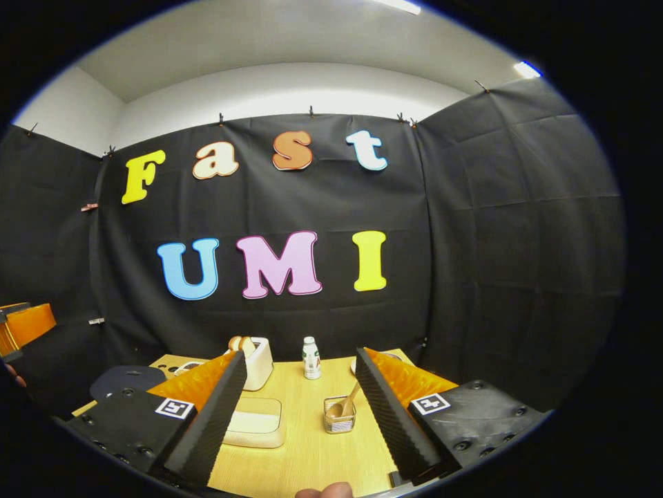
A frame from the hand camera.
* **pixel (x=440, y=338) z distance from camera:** 97.1 centimetres
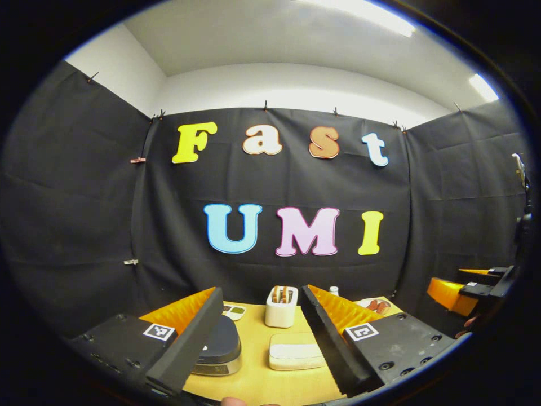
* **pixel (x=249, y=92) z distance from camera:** 112.5 centimetres
